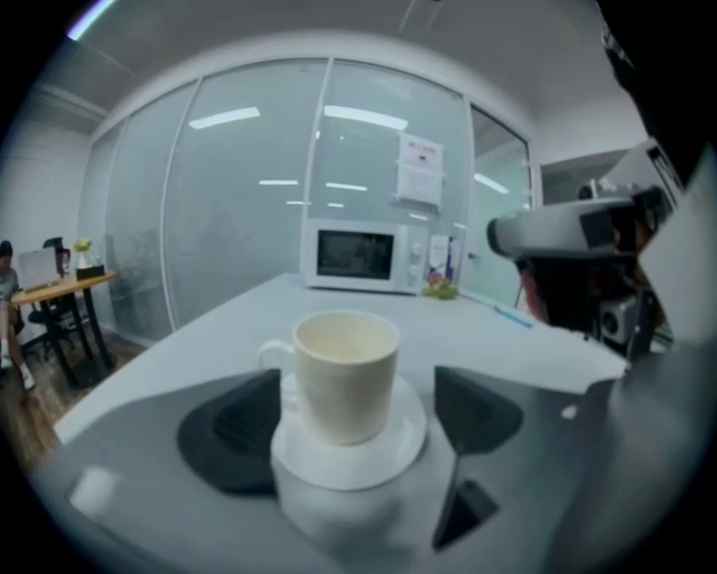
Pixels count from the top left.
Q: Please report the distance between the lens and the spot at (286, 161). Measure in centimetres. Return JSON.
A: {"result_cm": 77.8}
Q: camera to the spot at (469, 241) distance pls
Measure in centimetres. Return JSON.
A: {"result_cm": 102.8}
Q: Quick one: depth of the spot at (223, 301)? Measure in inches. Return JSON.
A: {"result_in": 35.5}
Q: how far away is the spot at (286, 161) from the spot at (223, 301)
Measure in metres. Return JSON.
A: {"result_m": 0.919}
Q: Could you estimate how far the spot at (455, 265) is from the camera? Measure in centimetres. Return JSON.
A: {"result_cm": 86.7}
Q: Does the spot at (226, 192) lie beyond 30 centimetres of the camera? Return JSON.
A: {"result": true}
